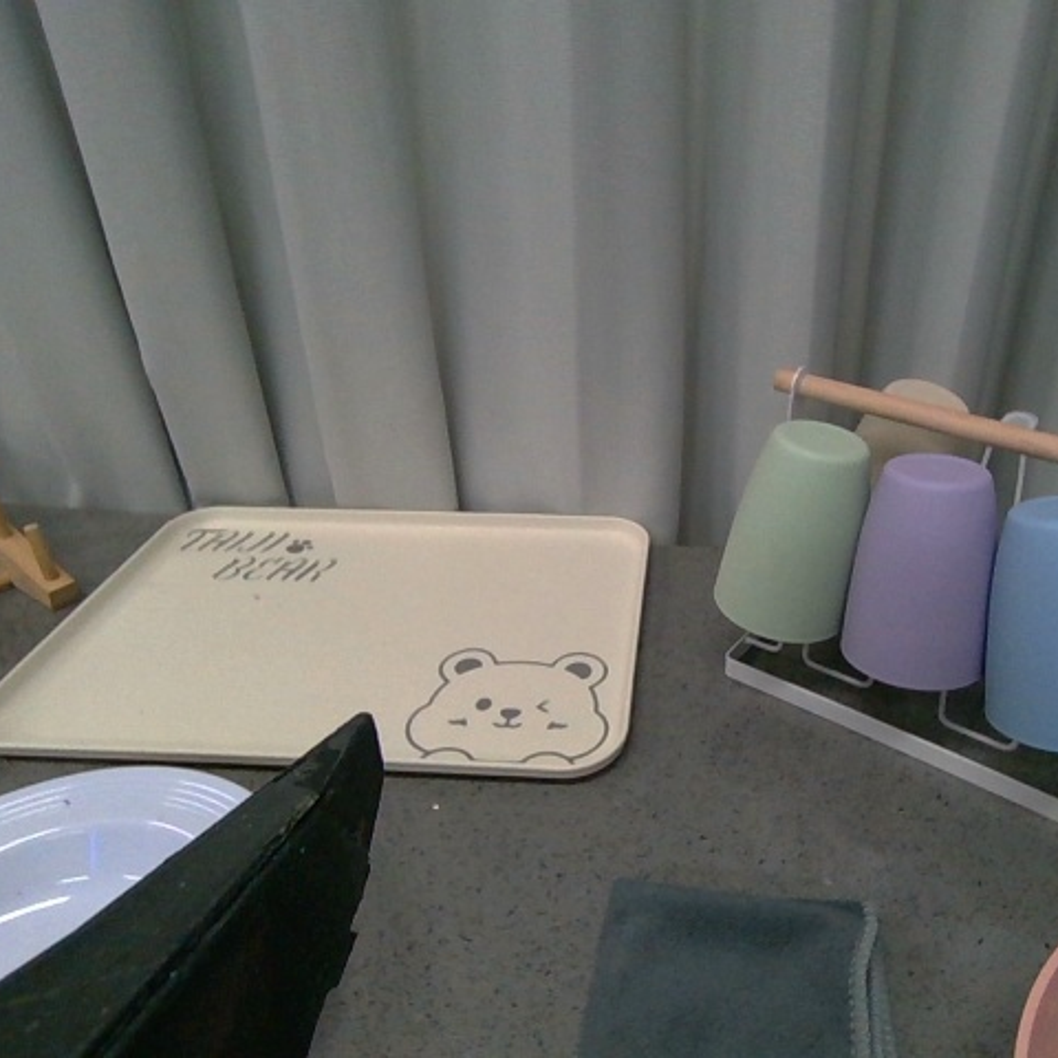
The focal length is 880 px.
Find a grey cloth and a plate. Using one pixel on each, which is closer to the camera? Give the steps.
Grey cloth: at (728, 970), depth ~ 36.7 cm
Plate: at (54, 849), depth ~ 40.7 cm
Depths: 36.7 < 40.7
Closer: grey cloth
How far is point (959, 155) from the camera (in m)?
0.559
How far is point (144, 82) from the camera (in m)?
0.533
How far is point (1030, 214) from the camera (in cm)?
60.1
